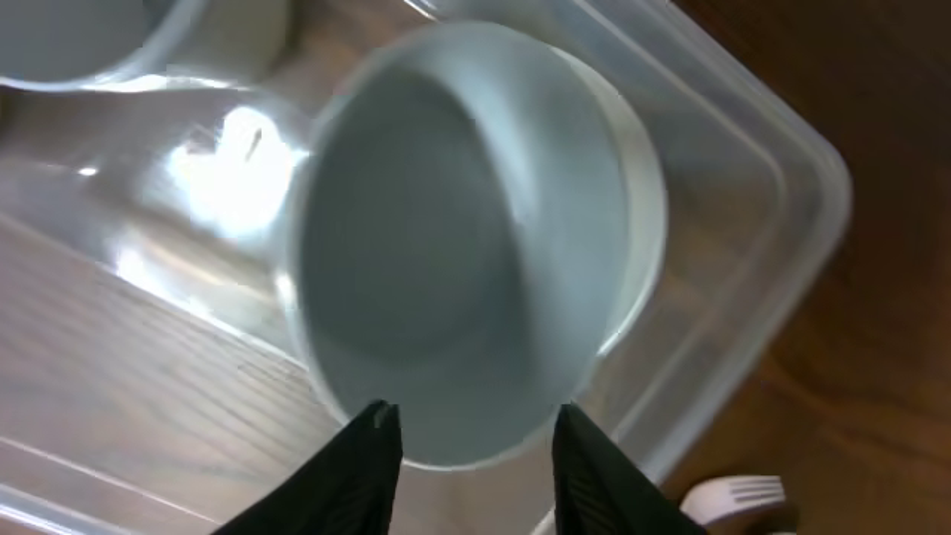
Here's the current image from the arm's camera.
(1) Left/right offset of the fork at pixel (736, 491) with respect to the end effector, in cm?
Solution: 14.8 cm right
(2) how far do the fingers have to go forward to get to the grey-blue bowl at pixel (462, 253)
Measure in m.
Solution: around 0.109 m
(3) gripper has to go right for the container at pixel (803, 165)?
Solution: yes
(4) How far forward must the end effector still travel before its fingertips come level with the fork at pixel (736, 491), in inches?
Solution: around 4.7 in
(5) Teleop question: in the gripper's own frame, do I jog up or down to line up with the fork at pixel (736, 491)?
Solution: down
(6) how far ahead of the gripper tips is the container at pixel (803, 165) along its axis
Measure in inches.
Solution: around 5.9 in
